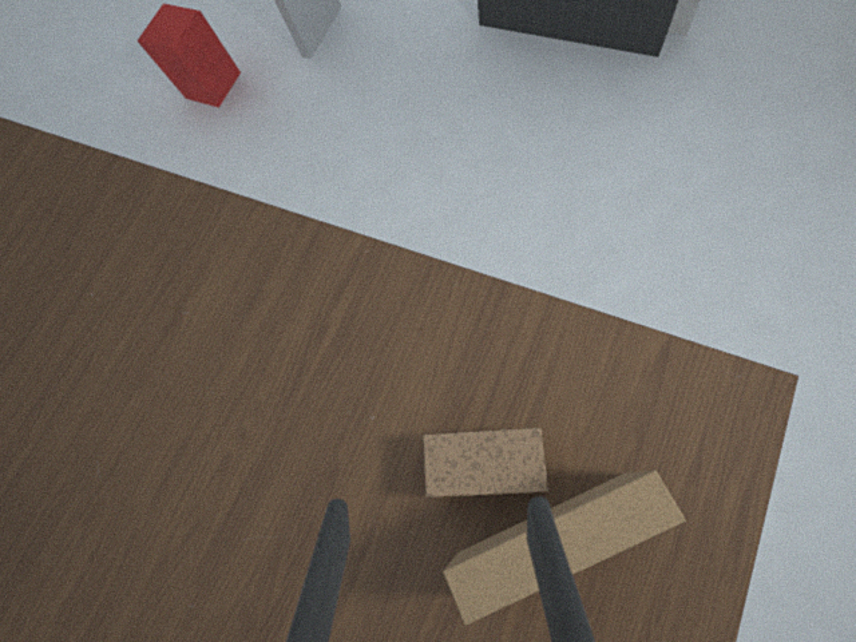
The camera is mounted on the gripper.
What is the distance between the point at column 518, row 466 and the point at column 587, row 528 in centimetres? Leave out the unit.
7.4
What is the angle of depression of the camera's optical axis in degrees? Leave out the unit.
69
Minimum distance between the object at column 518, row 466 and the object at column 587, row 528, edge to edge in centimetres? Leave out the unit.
1.3
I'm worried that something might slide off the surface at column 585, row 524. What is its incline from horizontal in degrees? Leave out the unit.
0
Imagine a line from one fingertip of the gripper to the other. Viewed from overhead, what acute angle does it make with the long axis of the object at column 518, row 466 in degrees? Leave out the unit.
2
